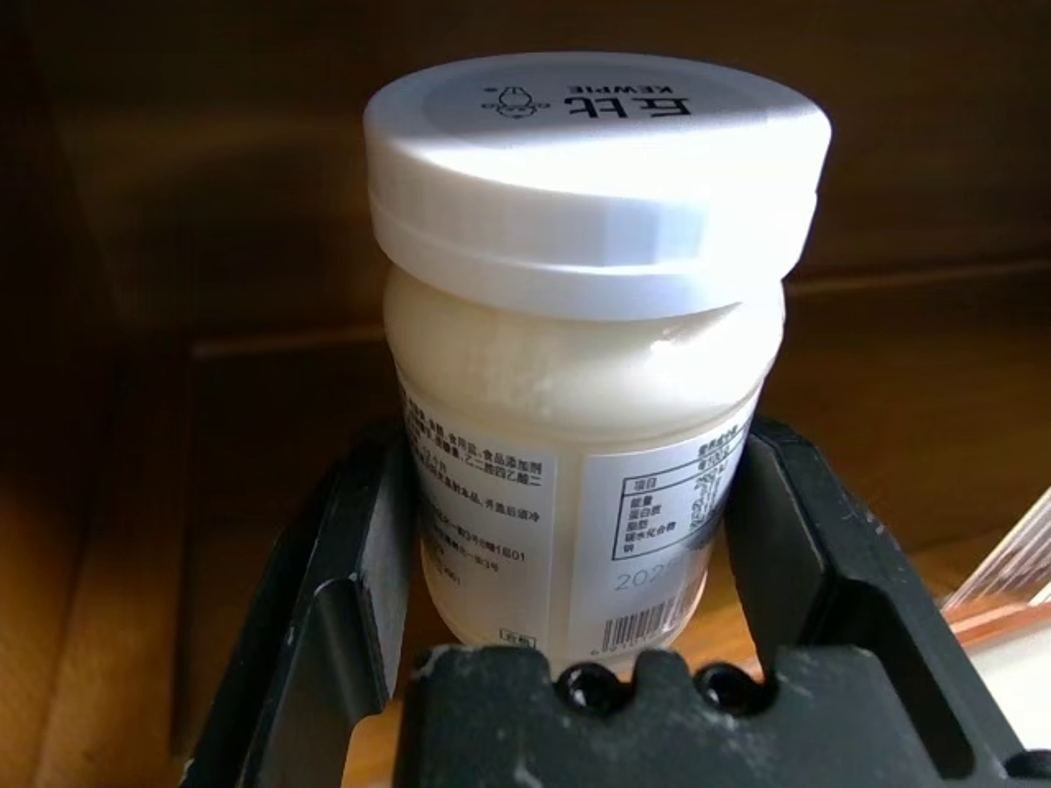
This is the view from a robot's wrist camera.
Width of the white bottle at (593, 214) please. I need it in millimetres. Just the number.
45
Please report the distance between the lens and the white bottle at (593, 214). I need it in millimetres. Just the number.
58
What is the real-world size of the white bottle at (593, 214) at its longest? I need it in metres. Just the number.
0.091
